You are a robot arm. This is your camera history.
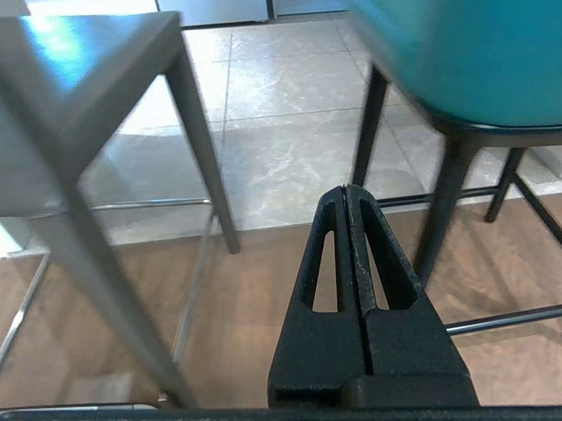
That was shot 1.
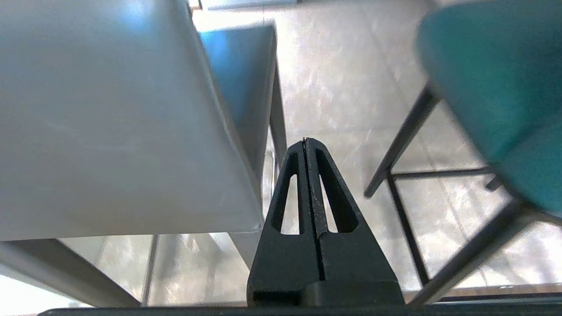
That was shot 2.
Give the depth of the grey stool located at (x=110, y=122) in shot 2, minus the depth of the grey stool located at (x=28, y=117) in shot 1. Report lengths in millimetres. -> -109
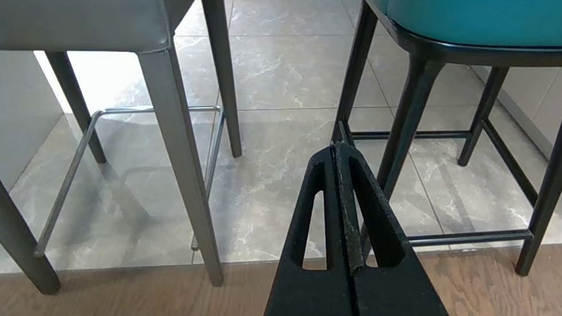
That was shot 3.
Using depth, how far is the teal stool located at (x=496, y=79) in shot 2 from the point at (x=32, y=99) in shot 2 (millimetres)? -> 446
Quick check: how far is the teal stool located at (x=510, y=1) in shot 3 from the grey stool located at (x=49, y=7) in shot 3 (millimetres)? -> 511
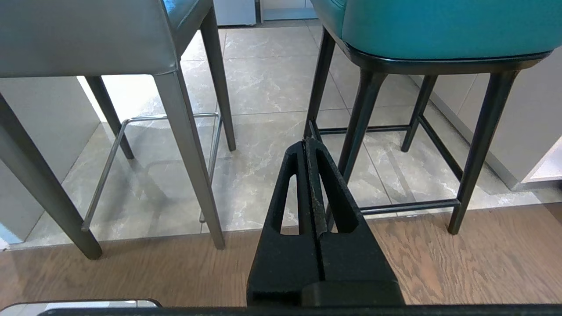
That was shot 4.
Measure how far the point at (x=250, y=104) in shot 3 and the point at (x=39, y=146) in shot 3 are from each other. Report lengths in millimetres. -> 666
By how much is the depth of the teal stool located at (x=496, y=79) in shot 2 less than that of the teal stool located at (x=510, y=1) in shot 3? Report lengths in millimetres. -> 58
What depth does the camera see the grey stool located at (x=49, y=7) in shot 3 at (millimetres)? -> 440
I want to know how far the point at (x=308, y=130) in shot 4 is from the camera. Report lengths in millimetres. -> 989
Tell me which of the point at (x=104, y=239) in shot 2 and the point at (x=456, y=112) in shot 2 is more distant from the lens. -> point at (x=104, y=239) in shot 2
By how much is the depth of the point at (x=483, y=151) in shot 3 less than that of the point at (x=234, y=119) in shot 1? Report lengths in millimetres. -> 377
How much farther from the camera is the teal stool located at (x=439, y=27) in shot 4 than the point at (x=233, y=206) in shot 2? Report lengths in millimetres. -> 104
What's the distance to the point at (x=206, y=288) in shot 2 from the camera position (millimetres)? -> 812
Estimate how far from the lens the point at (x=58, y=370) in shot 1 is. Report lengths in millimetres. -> 826
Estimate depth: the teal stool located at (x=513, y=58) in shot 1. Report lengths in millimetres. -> 301
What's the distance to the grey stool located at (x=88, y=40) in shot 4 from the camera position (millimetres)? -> 416
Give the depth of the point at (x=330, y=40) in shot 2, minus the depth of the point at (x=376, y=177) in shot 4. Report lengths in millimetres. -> 561
